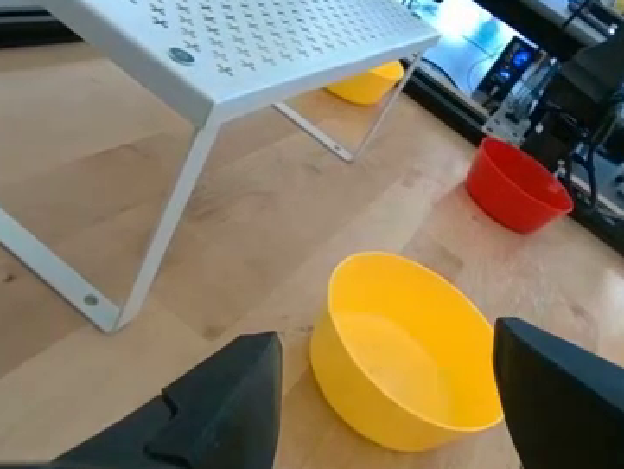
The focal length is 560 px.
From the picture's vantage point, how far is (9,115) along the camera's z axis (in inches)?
13.87

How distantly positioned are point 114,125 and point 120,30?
20.3 cm

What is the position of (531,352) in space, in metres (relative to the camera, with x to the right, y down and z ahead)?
(0.035, 0.019, 0.088)

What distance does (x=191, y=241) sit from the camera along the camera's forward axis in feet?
1.14

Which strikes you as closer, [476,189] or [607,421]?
[607,421]

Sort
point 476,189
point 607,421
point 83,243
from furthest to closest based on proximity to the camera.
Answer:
point 476,189 → point 83,243 → point 607,421

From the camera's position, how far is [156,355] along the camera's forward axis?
0.905 ft

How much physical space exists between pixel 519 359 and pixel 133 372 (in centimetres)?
21.2

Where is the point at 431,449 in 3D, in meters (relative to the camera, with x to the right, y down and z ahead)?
(0.068, 0.121, 0.312)

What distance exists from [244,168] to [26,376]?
234 mm

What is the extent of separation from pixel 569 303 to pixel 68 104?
1.513ft

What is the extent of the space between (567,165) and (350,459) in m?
0.56

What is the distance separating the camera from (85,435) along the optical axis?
23.2 cm

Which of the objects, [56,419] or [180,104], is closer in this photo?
[180,104]

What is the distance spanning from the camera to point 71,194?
328 millimetres

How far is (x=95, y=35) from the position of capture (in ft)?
0.68

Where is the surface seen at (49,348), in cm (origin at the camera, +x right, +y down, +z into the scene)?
(-11.7, 5.1, 25.2)

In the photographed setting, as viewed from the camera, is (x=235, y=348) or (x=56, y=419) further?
(x=56, y=419)

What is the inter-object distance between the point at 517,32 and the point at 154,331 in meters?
1.08

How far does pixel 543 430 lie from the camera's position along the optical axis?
3.31 inches

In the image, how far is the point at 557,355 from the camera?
3.32 inches

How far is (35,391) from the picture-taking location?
0.23 m

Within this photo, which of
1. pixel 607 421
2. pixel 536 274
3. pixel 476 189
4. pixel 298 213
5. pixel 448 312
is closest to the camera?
pixel 607 421
